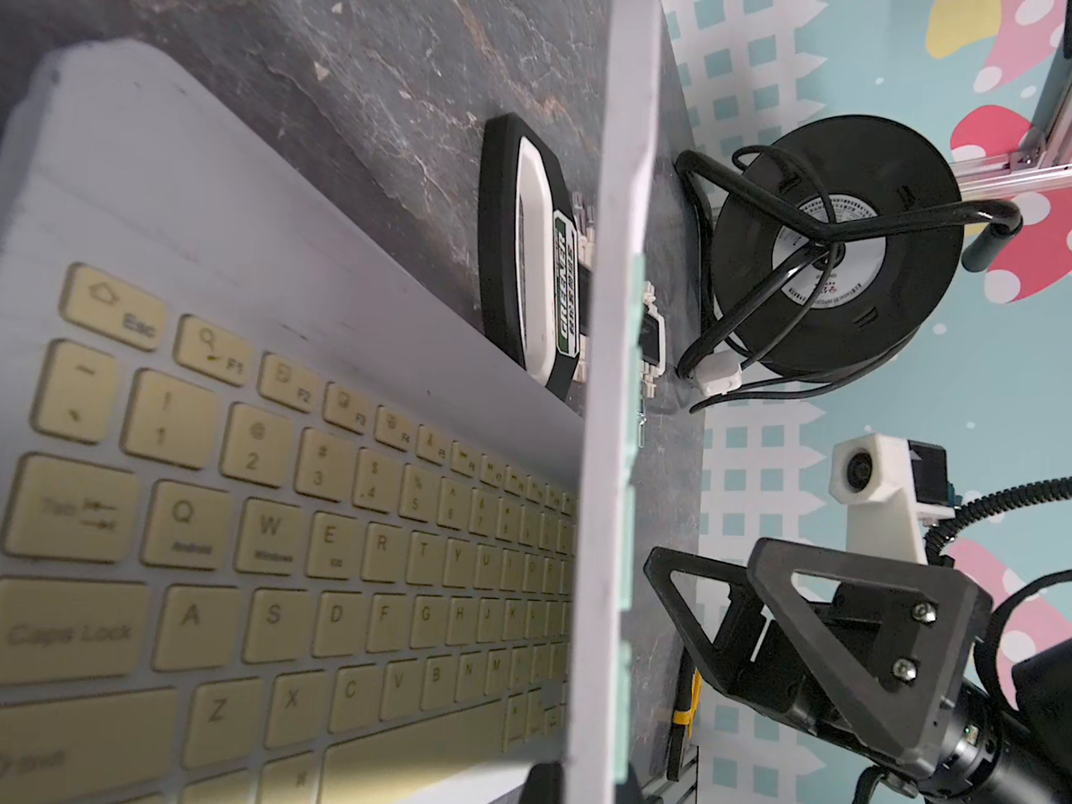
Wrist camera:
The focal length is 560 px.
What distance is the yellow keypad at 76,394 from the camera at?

Depth: 8.6 cm.

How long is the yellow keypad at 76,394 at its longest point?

1.3 cm end to end.

